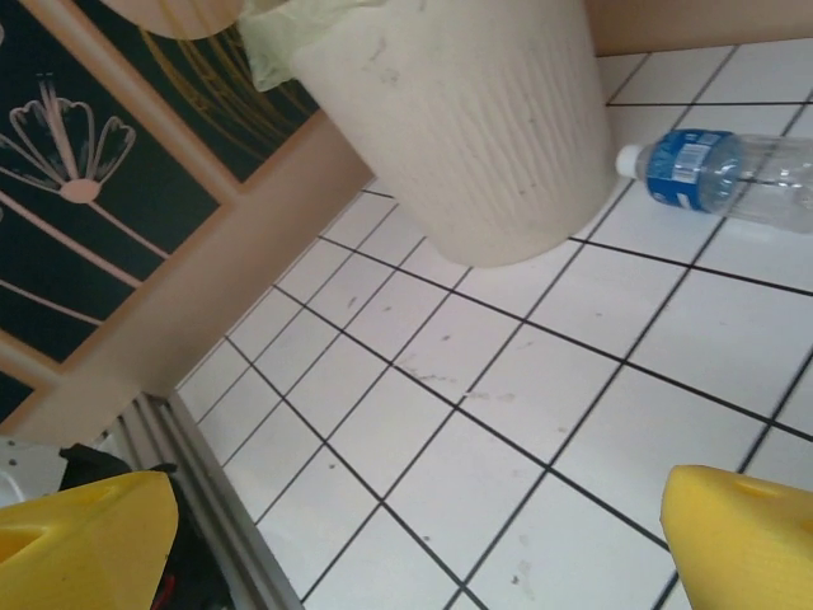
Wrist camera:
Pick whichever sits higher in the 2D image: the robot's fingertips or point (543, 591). The robot's fingertips
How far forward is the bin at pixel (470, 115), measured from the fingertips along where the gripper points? 33.3 centimetres
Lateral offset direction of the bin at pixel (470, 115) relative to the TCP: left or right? Right
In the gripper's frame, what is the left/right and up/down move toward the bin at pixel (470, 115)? Right by 4.5 centimetres, then up by 3.6 centimetres
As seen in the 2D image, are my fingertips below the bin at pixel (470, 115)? Yes
